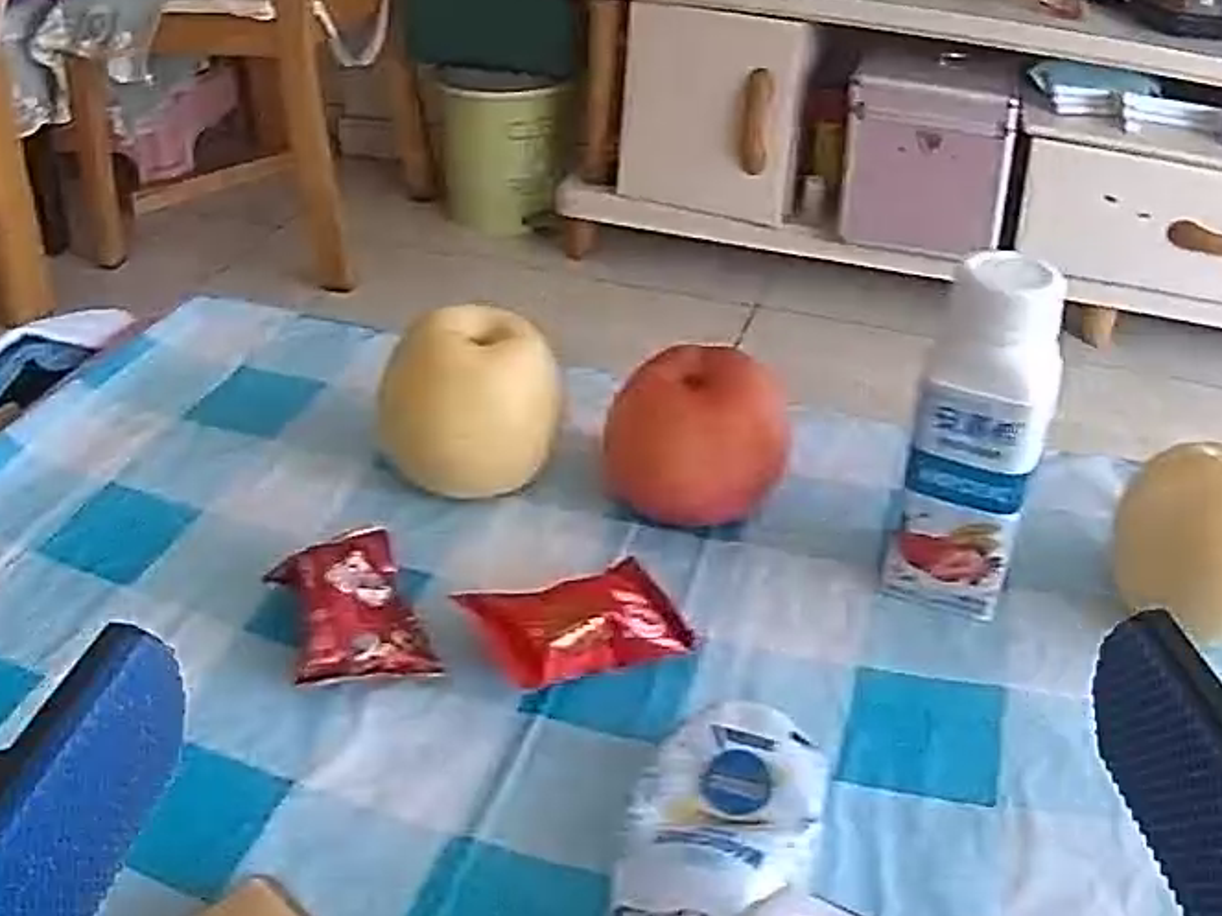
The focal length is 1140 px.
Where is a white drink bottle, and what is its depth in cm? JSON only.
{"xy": [985, 437], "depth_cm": 38.2}
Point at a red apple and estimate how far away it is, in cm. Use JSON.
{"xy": [692, 437], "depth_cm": 43.9}
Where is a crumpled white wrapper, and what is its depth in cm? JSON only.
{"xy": [725, 804], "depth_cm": 32.3}
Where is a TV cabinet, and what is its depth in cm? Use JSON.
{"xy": [1156, 185], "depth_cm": 134.8}
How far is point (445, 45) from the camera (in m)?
1.70
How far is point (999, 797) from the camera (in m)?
0.34
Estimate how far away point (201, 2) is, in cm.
142.4
